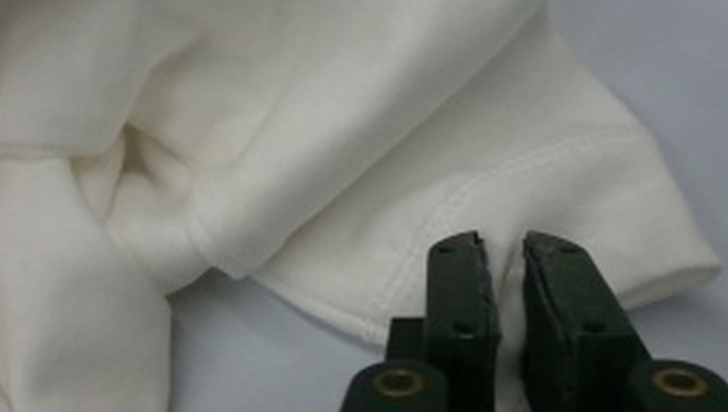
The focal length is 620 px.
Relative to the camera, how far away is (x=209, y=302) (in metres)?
0.113

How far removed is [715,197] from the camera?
4.44 inches

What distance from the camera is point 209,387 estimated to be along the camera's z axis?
0.117m

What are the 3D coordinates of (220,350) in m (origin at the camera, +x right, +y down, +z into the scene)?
(-0.028, 0.028, 0.124)

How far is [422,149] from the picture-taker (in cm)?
11.1

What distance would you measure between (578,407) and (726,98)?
9.1cm

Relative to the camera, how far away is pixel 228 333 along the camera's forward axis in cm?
12.2

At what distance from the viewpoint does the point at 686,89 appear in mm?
129

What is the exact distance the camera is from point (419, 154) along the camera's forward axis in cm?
11.1

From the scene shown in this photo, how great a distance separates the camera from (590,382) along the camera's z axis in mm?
69

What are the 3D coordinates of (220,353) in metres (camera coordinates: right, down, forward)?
(-0.027, 0.029, 0.124)

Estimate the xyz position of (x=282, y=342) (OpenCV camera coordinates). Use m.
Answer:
(-0.015, 0.027, 0.122)

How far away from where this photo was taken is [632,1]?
148mm
